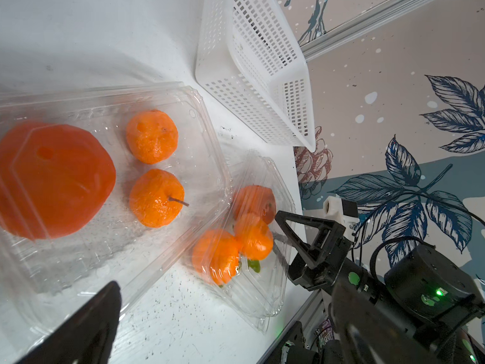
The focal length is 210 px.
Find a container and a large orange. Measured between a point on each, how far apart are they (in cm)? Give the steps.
Container: pixel (32, 280), depth ≈ 16.9 cm
Large orange: pixel (157, 186), depth ≈ 22.6 cm
Difference in the image plane ≈ 10.4 cm
Depth difference = 22.6 - 16.9 = 5.7 cm
Total distance = √(difference in the image plane² + depth difference²) = √(10.4² + 5.7²) = 11.9 cm
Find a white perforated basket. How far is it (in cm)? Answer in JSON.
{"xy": [240, 24], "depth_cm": 48.0}
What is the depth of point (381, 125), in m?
0.60
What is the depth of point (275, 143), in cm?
52.6
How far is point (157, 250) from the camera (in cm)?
25.9
